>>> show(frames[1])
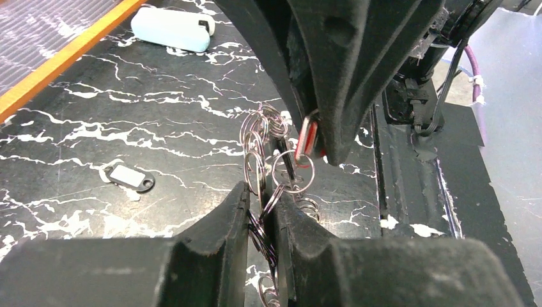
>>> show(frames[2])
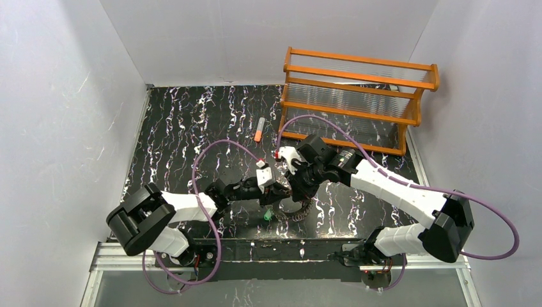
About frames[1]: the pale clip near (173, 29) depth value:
0.36 metres
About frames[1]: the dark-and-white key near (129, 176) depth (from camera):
0.26 metres
